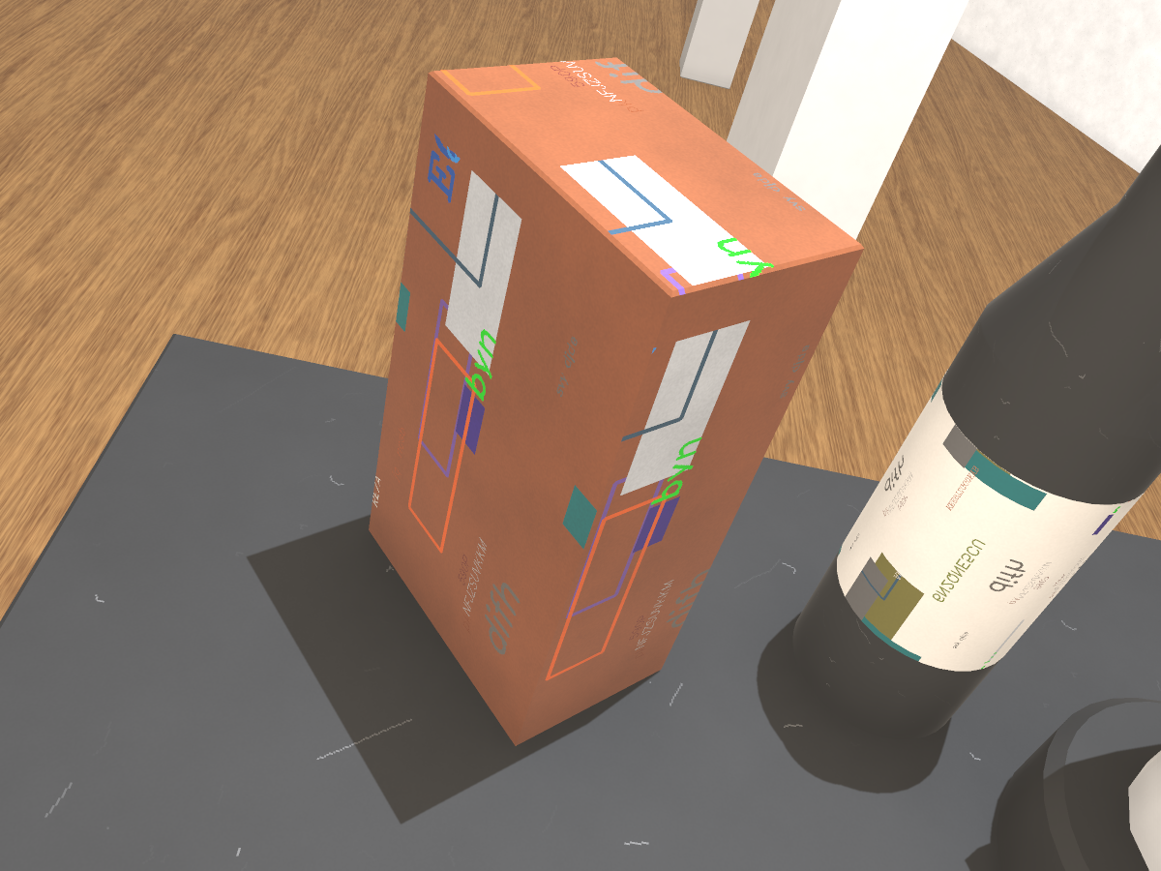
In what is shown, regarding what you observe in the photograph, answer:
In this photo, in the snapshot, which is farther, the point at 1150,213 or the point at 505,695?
the point at 505,695

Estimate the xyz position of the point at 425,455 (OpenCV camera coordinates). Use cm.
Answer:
(-4.5, 0.6, 29.7)

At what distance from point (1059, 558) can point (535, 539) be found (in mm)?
142

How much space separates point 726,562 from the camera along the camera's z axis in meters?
0.38

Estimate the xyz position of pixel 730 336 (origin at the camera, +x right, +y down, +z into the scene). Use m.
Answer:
(0.032, -0.021, 0.216)

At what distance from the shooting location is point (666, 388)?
0.21m

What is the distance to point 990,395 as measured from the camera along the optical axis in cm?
26.0

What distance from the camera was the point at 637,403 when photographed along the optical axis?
21.2 centimetres

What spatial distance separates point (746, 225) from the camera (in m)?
0.22

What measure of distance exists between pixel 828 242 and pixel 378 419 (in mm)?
217

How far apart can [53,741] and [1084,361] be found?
281mm

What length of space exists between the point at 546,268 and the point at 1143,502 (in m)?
2.12

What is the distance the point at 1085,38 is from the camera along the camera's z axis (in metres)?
3.47

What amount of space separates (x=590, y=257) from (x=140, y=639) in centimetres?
18.7

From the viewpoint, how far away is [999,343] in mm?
258

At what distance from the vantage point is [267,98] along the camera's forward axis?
2.40m

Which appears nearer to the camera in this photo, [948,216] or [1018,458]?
[1018,458]

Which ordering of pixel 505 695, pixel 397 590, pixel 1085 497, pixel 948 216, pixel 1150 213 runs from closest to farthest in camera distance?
1. pixel 1150 213
2. pixel 1085 497
3. pixel 505 695
4. pixel 397 590
5. pixel 948 216

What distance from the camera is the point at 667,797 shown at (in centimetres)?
30.1

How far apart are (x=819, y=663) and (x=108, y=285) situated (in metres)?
1.75

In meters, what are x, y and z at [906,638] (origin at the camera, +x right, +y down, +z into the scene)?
(0.098, 0.061, 0.305)

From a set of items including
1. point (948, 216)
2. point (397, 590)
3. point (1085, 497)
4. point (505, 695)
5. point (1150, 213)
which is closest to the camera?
point (1150, 213)
